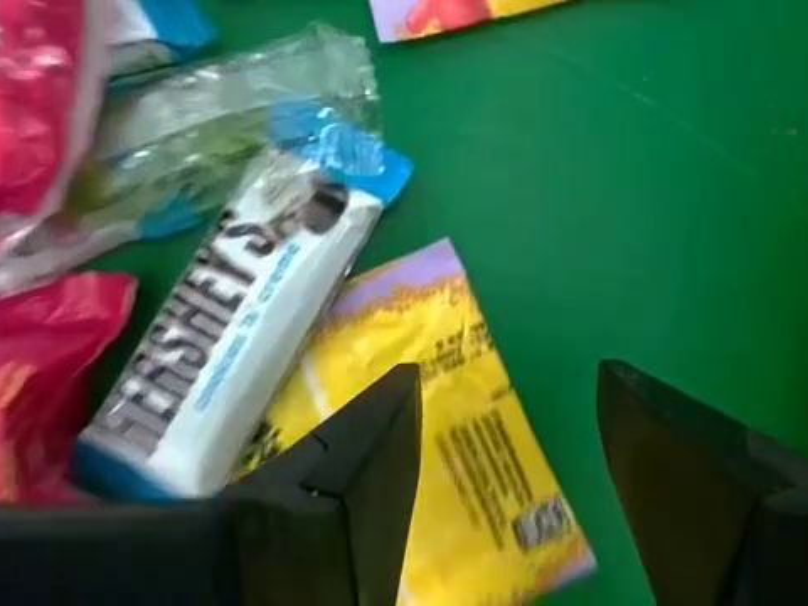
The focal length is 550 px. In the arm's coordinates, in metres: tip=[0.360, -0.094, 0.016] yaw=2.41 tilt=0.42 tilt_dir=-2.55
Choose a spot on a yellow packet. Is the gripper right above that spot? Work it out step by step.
Yellow packet: pixel (463, 455)
Spot straight below the gripper: (494, 388)
Offset right in the image ≈ -0.007 m
Offset up in the image ≈ -0.014 m
Image right, in the arm's axes = (cos(yaw), sin(yaw)) = (cos(2.41), sin(2.41)) = (-0.744, 0.668)
Image up, in the arm's axes = (-sin(yaw), cos(yaw)) = (-0.668, -0.744)
Move = offset right · image right + offset up · image up = -0.007 · (-0.744, 0.668) + (-0.014) · (-0.668, -0.744) = (0.015, 0.006) m
Goal = tip + move = (0.360, -0.094) + (0.015, 0.006) = (0.375, -0.088) m
Length of the move = √(0.015² + 0.006²) = 0.016 m
Lined up (within 0.02 m)? 0.016 < 0.02, so yes
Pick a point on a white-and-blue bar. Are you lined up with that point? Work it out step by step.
White-and-blue bar: pixel (228, 364)
Spot straight below the gripper: (494, 388)
Offset right in the image ≈ -0.056 m
Offset up in the image ≈ 0.007 m
Image right, in the arm's axes = (cos(yaw), sin(yaw)) = (cos(2.41), sin(2.41)) = (-0.744, 0.668)
Image up, in the arm's axes = (-sin(yaw), cos(yaw)) = (-0.668, -0.744)
Move = offset right · image right + offset up · image up = -0.056 · (-0.744, 0.668) + 0.007 · (-0.668, -0.744) = (0.037, -0.043) m
Goal = tip + move = (0.360, -0.094) + (0.037, -0.043) = (0.397, -0.137) m
Length of the move = √(0.037² + (-0.043)²) = 0.057 m
Lined up (within 0.02 m)? 0.057 ≥ 0.02, so no
